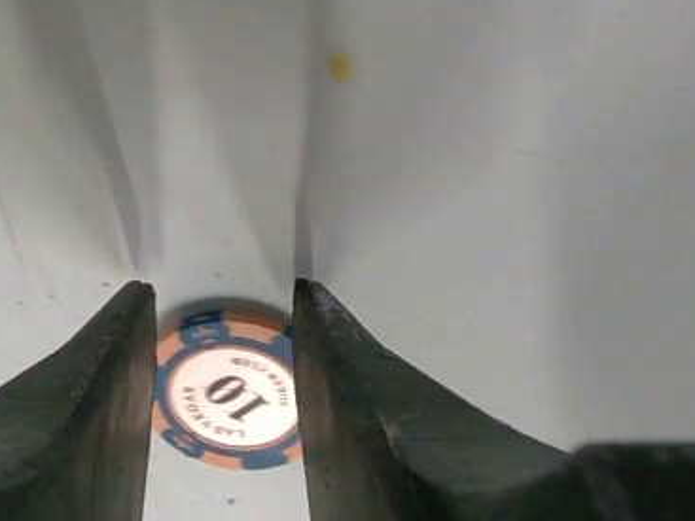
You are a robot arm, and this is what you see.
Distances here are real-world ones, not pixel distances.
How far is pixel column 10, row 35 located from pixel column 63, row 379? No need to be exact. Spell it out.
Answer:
Six centimetres.
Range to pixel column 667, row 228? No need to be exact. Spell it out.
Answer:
Fifteen centimetres.
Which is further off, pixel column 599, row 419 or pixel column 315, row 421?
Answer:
Pixel column 599, row 419.
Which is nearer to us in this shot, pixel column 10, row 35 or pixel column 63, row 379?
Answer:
Pixel column 63, row 379.
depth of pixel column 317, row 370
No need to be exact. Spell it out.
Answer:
Eleven centimetres.
